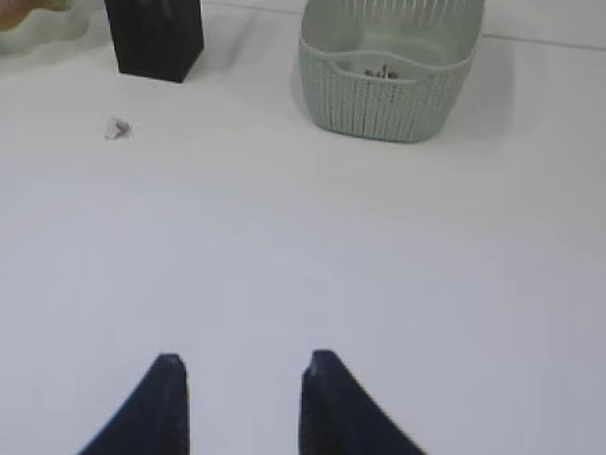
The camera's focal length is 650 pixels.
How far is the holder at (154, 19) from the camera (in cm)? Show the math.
Physical span: about 9.1 cm
Opposite edges: (109, 21), (199, 12)
Span in pixels = sqrt((199 - 109)^2 + (21 - 12)^2) = 90 px
Distance from the camera = focal length * physical span / span in pixels = 650 * 9.1 / 90 = 65.7 cm
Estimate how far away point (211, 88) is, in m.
0.66
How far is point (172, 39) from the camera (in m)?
0.64
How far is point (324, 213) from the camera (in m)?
0.54
